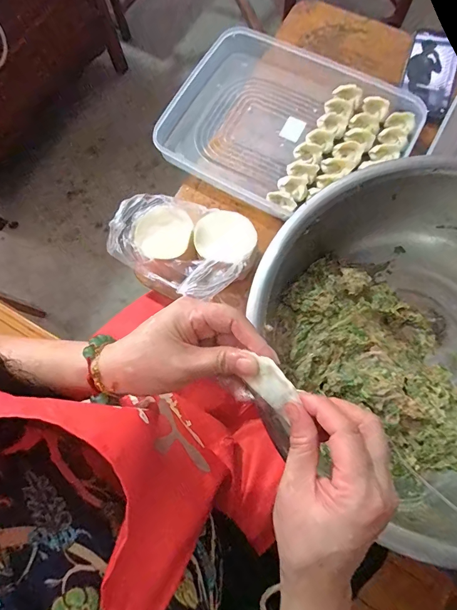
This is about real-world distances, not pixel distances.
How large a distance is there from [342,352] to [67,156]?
1108mm

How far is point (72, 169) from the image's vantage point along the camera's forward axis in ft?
3.77

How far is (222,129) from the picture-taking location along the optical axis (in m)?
0.57

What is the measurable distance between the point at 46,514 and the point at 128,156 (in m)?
1.16

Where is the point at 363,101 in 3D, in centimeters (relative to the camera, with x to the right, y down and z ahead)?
(20.5, -30.9, 55.6)

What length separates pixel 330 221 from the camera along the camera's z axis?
1.429 ft

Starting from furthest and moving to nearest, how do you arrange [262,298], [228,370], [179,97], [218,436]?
[179,97] → [218,436] → [262,298] → [228,370]

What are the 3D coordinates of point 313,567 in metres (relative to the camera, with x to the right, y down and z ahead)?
(0.051, 0.156, 0.218)

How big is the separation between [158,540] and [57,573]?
6.1 cm

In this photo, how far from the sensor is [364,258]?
497 millimetres

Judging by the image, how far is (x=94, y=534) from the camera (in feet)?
0.72

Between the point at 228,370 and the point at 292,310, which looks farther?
the point at 292,310

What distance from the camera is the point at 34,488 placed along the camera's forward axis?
0.694ft

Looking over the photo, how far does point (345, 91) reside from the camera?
1.836 feet

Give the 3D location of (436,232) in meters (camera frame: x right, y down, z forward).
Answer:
(0.266, -0.094, 0.469)

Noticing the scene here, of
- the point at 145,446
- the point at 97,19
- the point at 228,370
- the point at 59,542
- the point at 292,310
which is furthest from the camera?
the point at 97,19

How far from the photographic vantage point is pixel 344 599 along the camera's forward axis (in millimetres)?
233

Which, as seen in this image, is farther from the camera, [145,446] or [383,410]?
[383,410]

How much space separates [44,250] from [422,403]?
1122 millimetres

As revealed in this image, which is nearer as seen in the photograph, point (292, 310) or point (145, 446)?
point (145, 446)

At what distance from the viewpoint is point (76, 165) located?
1.15 meters

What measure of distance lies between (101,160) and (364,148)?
0.91 metres

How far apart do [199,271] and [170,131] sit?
277 millimetres
